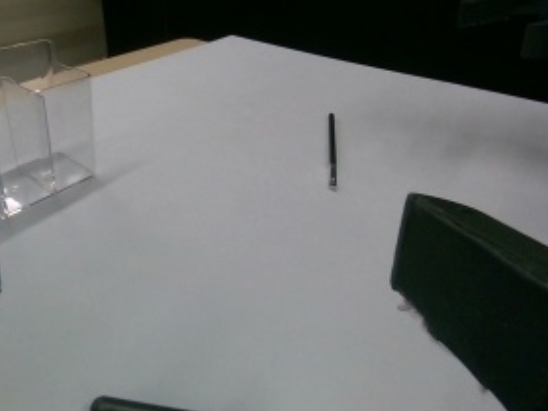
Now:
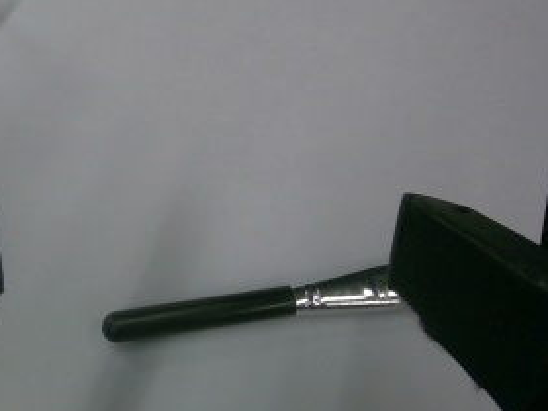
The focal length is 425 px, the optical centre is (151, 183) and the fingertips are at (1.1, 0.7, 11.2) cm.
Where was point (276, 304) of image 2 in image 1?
out of view
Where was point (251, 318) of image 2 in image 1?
out of view
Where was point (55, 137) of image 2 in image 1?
[109, 264]
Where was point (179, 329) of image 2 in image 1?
out of view
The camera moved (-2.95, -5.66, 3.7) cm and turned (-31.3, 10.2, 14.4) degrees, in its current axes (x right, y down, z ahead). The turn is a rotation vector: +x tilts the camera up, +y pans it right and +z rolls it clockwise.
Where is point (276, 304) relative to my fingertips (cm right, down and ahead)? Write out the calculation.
In image 1: out of view, so can't triangulate
Estimated depth ≈ 16.2 cm
Right of the camera = (x − centre x) × depth / focal length = (276 − 151) × 16.2 / 425 = 4.8 cm
Down from the camera = (y − centre y) × depth / focal length = (304 − 183) × 16.2 / 425 = 4.6 cm
Offset = (right, down, depth) − fingertips = (4.8, 4.6, 16.2) − (1.1, 0.7, 11.2) = (3.7, 3.9, 5.0) cm
Is that point where the fingertips would close? no
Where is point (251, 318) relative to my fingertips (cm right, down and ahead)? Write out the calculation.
In image 1: out of view, so can't triangulate
Estimated depth ≈ 16.2 cm
Right of the camera = (x − centre x) × depth / focal length = (251 − 151) × 16.2 / 425 = 3.8 cm
Down from the camera = (y − centre y) × depth / focal length = (318 − 183) × 16.2 / 425 = 5.1 cm
Offset = (right, down, depth) − fingertips = (3.8, 5.1, 16.2) − (1.1, 0.7, 11.2) = (2.7, 4.4, 5.0) cm
Is that point where the fingertips would close? no
